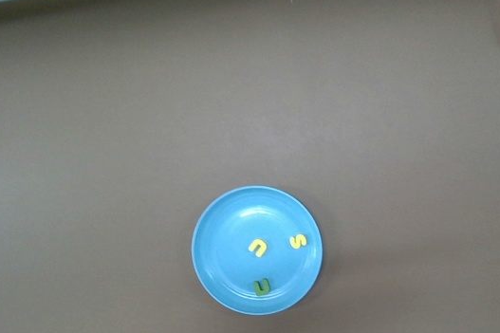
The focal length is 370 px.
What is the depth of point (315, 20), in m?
0.56
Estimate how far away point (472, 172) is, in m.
0.56
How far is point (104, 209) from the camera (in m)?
0.58
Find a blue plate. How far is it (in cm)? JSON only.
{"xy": [255, 280], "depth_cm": 57.4}
